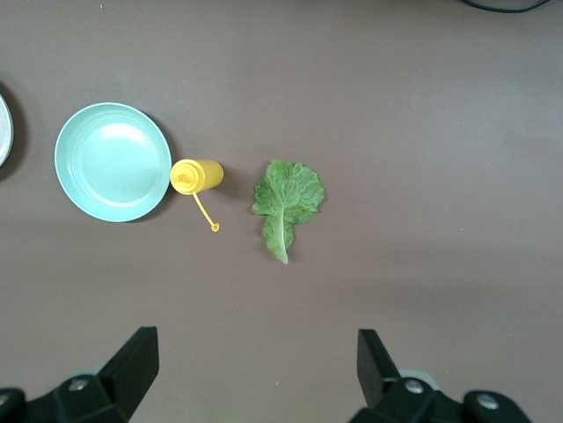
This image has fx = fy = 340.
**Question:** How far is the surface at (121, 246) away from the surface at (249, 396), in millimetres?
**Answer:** 379 mm

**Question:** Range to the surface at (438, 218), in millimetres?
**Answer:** Approximately 599 mm.

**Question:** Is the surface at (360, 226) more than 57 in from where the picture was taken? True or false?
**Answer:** false

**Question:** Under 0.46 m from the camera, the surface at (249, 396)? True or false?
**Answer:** false

